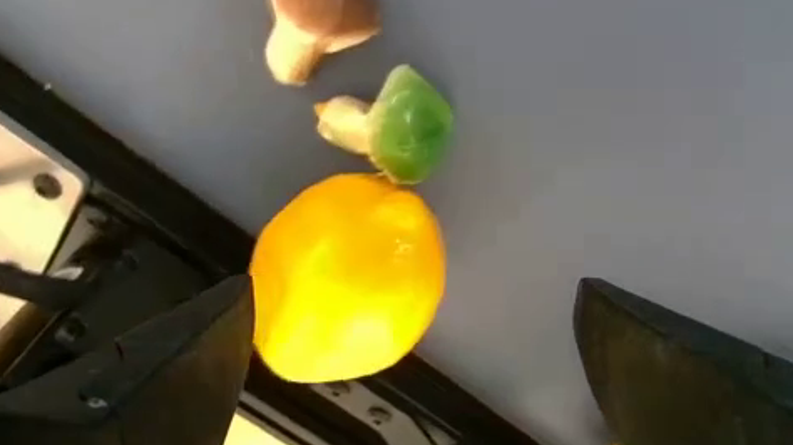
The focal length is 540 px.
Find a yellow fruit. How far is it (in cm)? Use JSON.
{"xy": [348, 270], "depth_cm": 12.7}
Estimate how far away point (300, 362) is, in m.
0.140
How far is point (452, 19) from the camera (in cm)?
13.7
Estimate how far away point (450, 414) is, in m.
0.210
